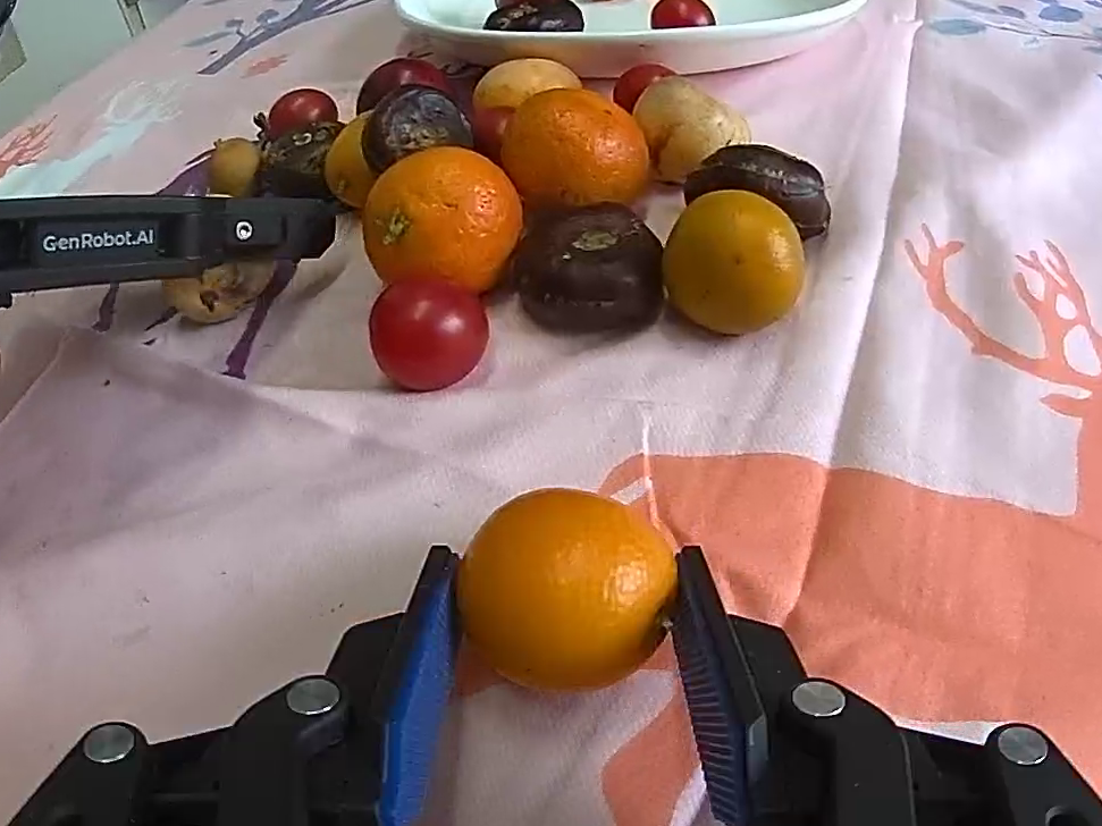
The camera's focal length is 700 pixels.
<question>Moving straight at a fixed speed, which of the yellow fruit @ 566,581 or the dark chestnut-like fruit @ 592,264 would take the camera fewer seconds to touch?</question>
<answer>the yellow fruit</answer>
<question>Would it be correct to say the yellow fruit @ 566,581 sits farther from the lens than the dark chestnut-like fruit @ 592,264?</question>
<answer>no</answer>
